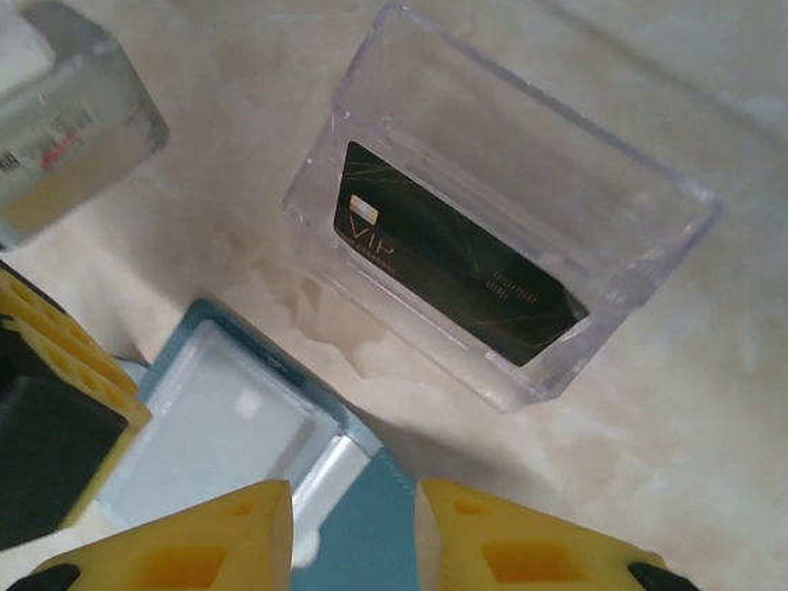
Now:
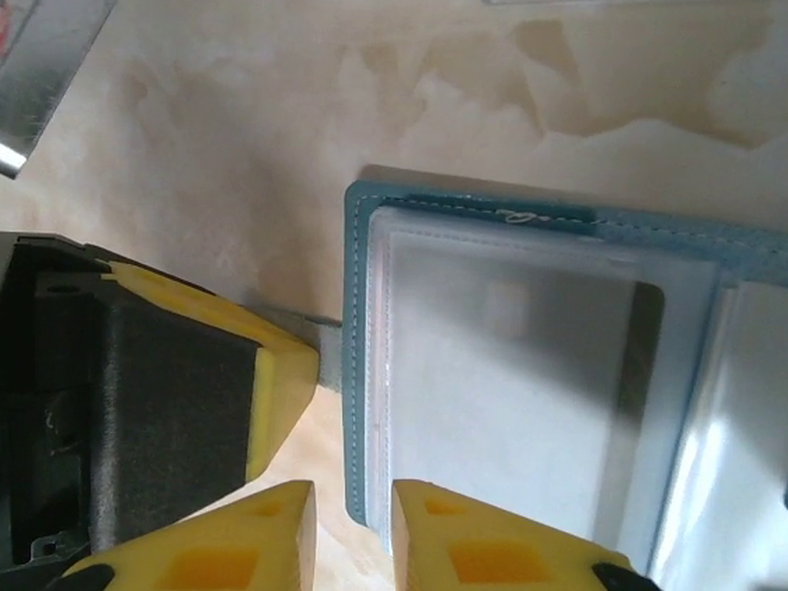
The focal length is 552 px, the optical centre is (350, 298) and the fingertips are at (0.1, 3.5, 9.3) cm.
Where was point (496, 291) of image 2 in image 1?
[247, 393]
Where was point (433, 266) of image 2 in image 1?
[223, 366]
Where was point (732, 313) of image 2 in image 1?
[334, 448]
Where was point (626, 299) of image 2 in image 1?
[299, 424]
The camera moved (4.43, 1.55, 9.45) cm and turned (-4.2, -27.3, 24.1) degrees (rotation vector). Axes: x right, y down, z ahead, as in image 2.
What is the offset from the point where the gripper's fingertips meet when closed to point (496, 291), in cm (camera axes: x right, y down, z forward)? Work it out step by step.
In image 1: (247, 393)
Lens distortion: small
Without the rotation = (247, 393) rotated by (4.2, 27.3, -24.1) degrees = (549, 333)
Shift in x = 549 − 496 = 53 px
Pixels from centre = 549 − 350 = 199 px
Depth = (focal length × move right − pixels from centre × move ahead) / shift = (552 × 4.43 − 199 × 9.45) / 53 = (2445.36 − 1880.55) / 53 = 564.81 / 53 = 10.7 cm
Right of the camera = (x − centre x) × depth / focal length = (496 − 350) × 10.7 / 552 = 2.8 cm
Down from the camera = (y − centre y) × depth / focal length = (291 − 298) × 10.7 / 552 = -0.1 cm
From the fingertips = (right, down, depth) − fingertips = (2.8, -0.1, 10.7) − (0.1, 3.5, 9.3) = (2.7, -3.6, 1.4) cm
Is that point where the fingertips would close? no
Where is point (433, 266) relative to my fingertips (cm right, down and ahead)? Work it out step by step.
In image 1: (223, 366)
Lens distortion: small
Without the rotation = (223, 366) rotated by (4.2, 27.3, -24.1) degrees = (514, 317)
Shift in x = 514 − 433 = 81 px
Pixels from centre = 514 − 350 = 164 px
Depth = (focal length × move right − pixels from centre × move ahead) / shift = (552 × 4.43 − 164 × 9.45) / 81 = (2445.36 − 1549.8) / 81 = 895.56 / 81 = 11.1 cm
Right of the camera = (x − centre x) × depth / focal length = (433 − 350) × 11.1 / 552 = 1.7 cm
Down from the camera = (y − centre y) × depth / focal length = (266 − 298) × 11.1 / 552 = -0.6 cm
From the fingertips = (right, down, depth) − fingertips = (1.7, -0.6, 11.1) − (0.1, 3.5, 9.3) = (1.6, -4.1, 1.8) cm
Is that point where the fingertips would close? no
